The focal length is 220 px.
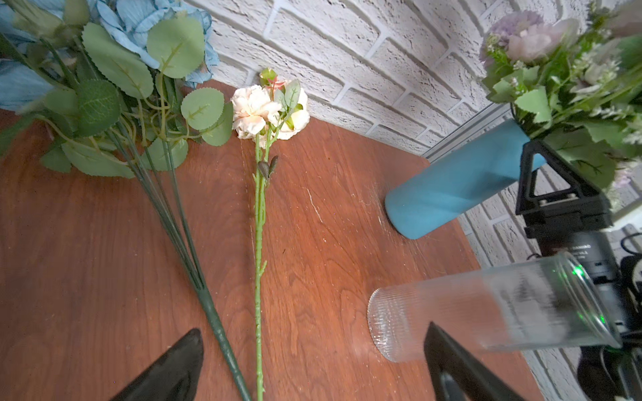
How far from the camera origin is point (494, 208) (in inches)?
23.61

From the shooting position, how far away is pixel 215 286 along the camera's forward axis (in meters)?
0.212

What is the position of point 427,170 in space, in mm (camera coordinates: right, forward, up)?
(188, 375, 60)

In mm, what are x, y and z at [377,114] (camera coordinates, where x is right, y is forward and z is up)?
(144, 520, 205)

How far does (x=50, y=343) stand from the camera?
0.469 feet

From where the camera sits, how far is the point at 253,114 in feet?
0.924

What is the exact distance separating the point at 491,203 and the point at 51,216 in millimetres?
802

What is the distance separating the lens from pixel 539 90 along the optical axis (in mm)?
238

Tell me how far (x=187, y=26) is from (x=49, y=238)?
0.594 feet

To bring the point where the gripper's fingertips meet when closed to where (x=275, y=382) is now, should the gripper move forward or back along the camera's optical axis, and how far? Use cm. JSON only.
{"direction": "forward", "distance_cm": 11.2}

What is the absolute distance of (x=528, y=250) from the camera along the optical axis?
21.41 inches

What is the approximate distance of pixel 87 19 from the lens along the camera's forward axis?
15.4 cm

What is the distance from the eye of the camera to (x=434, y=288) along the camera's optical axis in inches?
9.95

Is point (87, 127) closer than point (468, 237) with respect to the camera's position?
Yes

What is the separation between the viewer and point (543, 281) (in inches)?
7.20

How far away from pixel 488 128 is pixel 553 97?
446mm

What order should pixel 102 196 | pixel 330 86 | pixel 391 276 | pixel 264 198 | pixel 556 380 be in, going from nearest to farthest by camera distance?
pixel 102 196
pixel 264 198
pixel 391 276
pixel 330 86
pixel 556 380

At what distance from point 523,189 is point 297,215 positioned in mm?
269

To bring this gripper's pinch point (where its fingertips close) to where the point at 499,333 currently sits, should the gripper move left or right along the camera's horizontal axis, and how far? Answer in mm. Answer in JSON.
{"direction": "right", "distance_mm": 166}

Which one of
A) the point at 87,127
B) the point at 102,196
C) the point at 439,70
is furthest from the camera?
the point at 439,70

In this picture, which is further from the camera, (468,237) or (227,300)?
(468,237)

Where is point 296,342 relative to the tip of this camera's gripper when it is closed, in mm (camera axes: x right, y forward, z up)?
(-18, 138, -78)

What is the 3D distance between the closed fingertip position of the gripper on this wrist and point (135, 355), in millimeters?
154

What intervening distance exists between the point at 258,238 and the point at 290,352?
11.2 centimetres

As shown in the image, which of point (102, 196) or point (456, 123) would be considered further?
point (456, 123)

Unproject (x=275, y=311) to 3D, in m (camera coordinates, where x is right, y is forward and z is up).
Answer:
(-0.041, 0.234, -0.099)

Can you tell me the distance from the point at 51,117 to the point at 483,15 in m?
0.575
